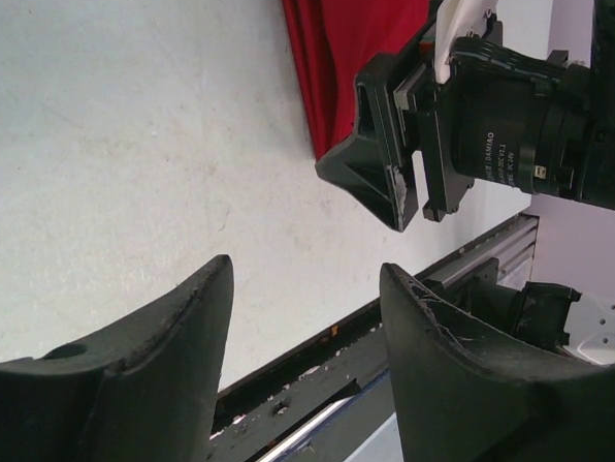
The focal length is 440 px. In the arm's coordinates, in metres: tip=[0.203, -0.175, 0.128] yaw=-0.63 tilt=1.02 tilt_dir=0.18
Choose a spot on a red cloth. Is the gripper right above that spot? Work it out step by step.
Red cloth: pixel (355, 8)
Spot straight below the gripper: (131, 219)
Error right in the picture ≈ 0.180 m
Error up in the picture ≈ 0.130 m
Picture right, in the arm's axes = (cos(yaw), sin(yaw)) = (cos(-0.63), sin(-0.63)) = (0.808, -0.589)
Picture up, in the arm's axes = (-sin(yaw), cos(yaw)) = (0.589, 0.808)
Move = error right × picture right + error up × picture up = 0.180 × (0.808, -0.589) + 0.130 × (0.589, 0.808) = (0.222, -0.001) m
Goal = tip + move = (0.203, -0.175) + (0.222, -0.001) = (0.425, -0.176) m
Distance to move = √(0.222² + (-0.001)²) = 0.222 m
Lined up (within 0.02 m)? 0.222 ≥ 0.02, so no
